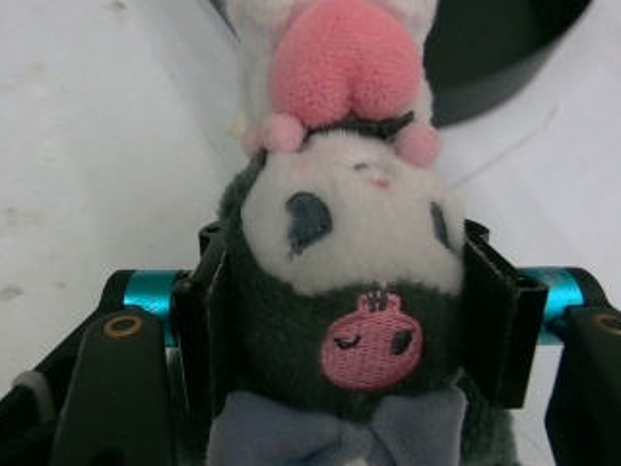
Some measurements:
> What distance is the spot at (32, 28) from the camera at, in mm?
Roughly 203 mm from the viewpoint.
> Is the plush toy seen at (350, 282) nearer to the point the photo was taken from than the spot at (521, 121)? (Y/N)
Y
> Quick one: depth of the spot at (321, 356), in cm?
Close to 6.1 cm.
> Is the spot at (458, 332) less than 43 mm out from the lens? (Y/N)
N
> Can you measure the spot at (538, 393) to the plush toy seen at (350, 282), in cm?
Approximately 11.9 cm.
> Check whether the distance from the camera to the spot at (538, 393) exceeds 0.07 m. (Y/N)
Y
